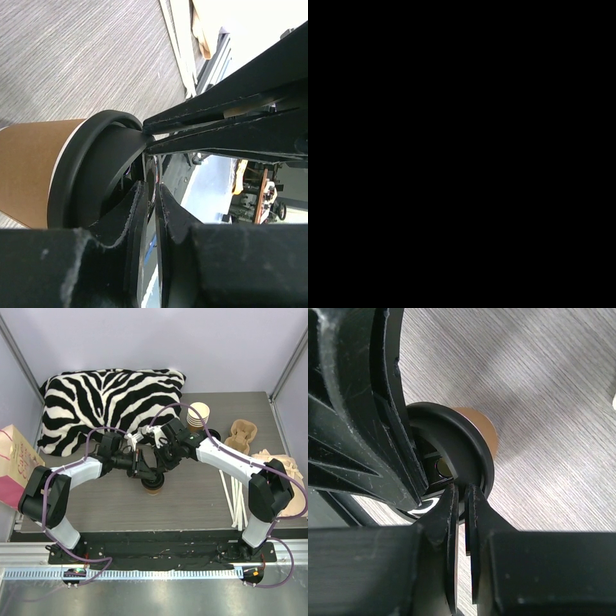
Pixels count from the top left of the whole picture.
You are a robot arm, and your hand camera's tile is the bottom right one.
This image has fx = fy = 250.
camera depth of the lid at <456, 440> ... 6 inches.
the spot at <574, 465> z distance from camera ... 9 inches.
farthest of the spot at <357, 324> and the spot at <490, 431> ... The spot at <490, 431>.
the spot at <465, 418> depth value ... 6 inches.
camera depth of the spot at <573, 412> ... 8 inches.
